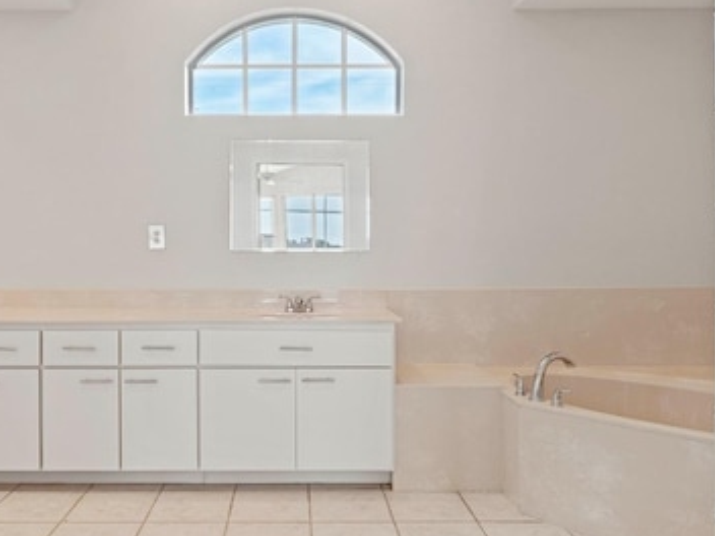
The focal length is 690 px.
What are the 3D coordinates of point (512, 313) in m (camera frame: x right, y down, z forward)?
(0.82, 0.24, 3.78)

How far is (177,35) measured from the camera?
11.8ft

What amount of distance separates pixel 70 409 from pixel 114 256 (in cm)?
87

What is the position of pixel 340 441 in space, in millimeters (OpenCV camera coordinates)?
(-87, 793, 3194)

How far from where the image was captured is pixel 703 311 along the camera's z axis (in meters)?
3.83

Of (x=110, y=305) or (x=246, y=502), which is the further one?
(x=110, y=305)

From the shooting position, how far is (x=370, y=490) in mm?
3214

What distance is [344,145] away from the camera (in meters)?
3.68

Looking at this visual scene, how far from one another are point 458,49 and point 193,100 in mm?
1449

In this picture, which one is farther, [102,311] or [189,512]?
[102,311]

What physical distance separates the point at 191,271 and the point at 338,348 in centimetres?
97

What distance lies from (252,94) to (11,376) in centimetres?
188

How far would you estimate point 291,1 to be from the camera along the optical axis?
3.64m

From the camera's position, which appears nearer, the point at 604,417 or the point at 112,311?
the point at 604,417

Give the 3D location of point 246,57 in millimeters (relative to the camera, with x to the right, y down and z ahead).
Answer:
(-609, -1150, 3693)

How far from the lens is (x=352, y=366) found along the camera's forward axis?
3.19 meters

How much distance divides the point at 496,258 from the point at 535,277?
23 cm

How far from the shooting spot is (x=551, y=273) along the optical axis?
12.5 ft

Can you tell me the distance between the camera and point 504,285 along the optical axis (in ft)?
12.4

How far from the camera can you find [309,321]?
3185 millimetres

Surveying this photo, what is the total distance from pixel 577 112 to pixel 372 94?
3.60 feet
